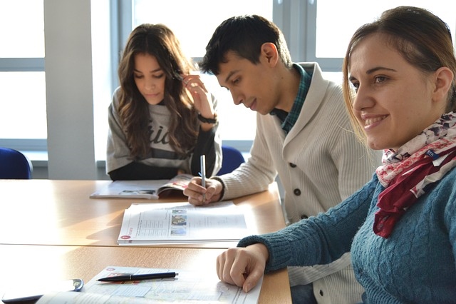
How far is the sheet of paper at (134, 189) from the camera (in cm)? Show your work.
Edge pixels: (90, 195), (158, 194)
True size across the view: about 24.1 cm
Size in pixels = sqrt((158 - 90)^2 + (195 - 194)^2) = 68 px
Focal length: about 560 px
Depth = focal length * true size / size in pixels = 560 * 24.1 / 68 = 198.5 cm
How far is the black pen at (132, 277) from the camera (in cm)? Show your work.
Edge pixels: (97, 279), (177, 275)
True size across the view: about 15.7 cm
Size in pixels = sqrt((177 - 97)^2 + (279 - 275)^2) = 80 px
Depth = focal length * true size / size in pixels = 560 * 15.7 / 80 = 109.9 cm
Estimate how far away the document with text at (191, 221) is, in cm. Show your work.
Edge pixels: (120, 226), (246, 223)
True size across the view: about 34.8 cm
Size in pixels = sqrt((246 - 120)^2 + (226 - 223)^2) = 126 px
Depth = focal length * true size / size in pixels = 560 * 34.8 / 126 = 154.7 cm
